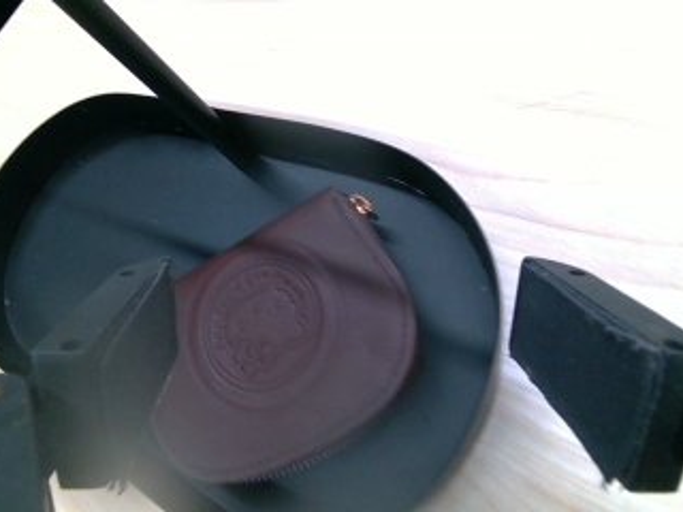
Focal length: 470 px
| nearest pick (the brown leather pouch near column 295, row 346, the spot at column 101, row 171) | brown leather pouch near column 295, row 346 |
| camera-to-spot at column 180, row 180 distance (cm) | 24.8 |
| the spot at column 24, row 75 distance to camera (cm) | 36.2 |
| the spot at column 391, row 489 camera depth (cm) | 16.0 |
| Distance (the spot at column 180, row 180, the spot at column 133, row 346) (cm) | 19.0 |
